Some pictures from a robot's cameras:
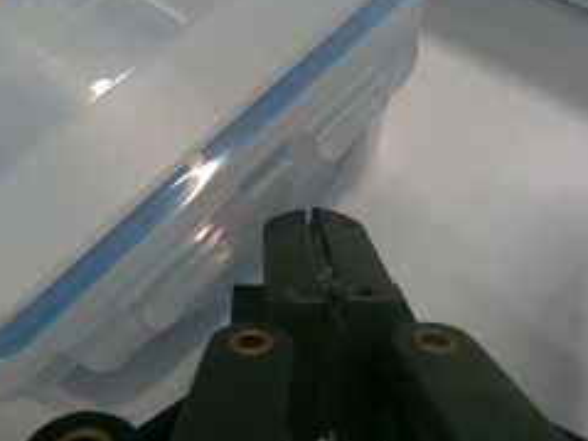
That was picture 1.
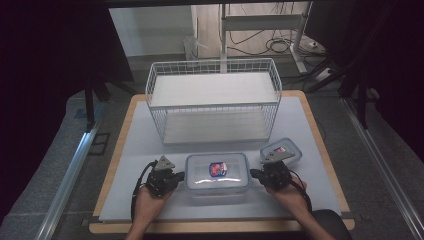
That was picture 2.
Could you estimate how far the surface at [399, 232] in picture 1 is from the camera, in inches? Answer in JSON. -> {"value_in": 6.0}
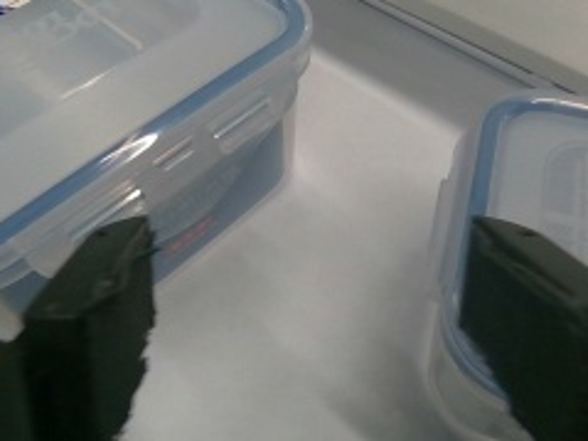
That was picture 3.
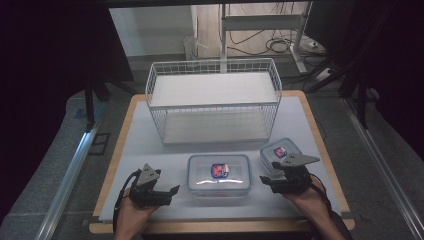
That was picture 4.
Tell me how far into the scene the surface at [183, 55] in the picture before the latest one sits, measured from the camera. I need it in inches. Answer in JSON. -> {"value_in": 6.5}
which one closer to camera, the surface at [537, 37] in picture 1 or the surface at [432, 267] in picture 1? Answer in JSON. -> {"value": "surface at [432, 267] in picture 1"}
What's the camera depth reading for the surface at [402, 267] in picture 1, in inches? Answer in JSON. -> {"value_in": 5.8}
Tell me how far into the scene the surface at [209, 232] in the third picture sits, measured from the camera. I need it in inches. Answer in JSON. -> {"value_in": 7.5}
